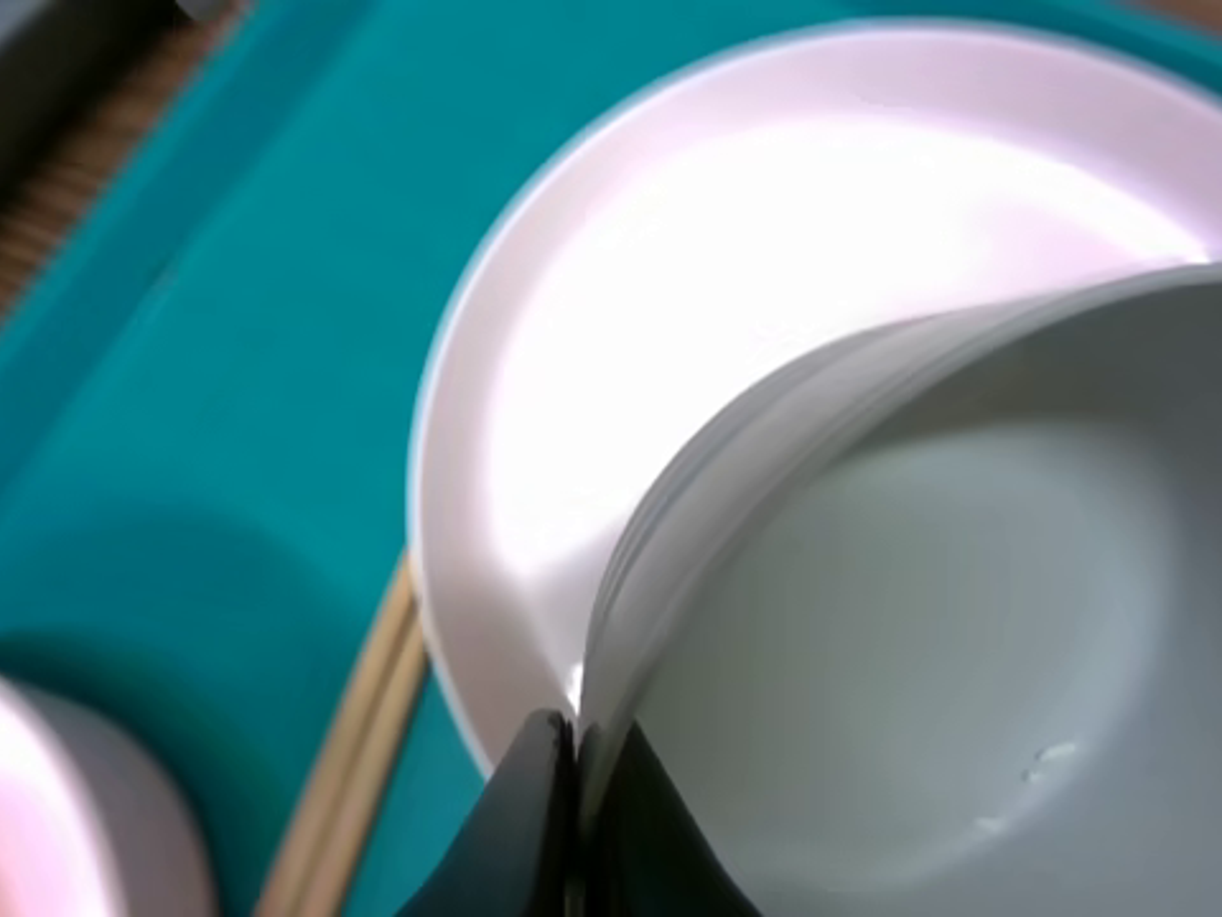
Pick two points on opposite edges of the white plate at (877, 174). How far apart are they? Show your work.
Physical size ≈ 17.0 cm
Edges: (410, 517), (1192, 89)
Size in pixels = √((1192 - 410)² + (517 - 89)²) = 891 px
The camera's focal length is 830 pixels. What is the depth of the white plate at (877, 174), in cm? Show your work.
Depth = focal length · physical size / size in pixels = 830 · 17.0 / 891 = 15.8 cm
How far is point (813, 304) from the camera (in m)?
0.166
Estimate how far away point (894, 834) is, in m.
0.124
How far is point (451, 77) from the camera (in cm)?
20.4
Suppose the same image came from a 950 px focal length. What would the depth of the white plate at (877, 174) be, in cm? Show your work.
Depth = focal length · physical size / size in pixels = 950 · 17.0 / 891 = 18.1 cm
